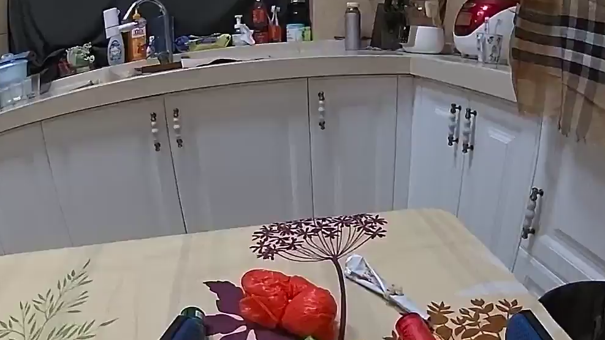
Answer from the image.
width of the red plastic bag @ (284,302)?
Somewhere near 47 mm.
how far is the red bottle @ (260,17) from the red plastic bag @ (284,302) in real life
It's about 1531 mm.
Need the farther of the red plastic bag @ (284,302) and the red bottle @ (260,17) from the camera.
The red bottle sits farther back.
